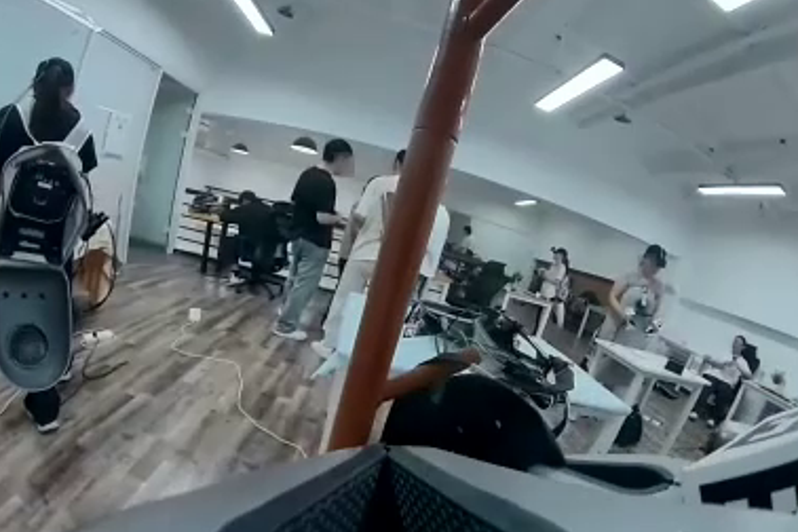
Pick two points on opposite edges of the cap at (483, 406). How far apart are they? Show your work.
True size ≈ 11.5 cm
Opposite edges: (385, 388), (543, 418)
Size in the image = √((543 − 385)² + (418 − 388)²) = 161 px
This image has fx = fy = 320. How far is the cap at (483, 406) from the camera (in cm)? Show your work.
Depth = focal length × true size ÷ size in the image = 320 × 11.5 ÷ 161 = 22.9 cm
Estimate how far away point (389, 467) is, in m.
0.099
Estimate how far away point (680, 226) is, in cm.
419.2
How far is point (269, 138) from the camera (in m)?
4.252
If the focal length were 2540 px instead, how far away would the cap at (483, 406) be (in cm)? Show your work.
Depth = focal length × true size ÷ size in the image = 2540 × 11.5 ÷ 161 = 181.4 cm
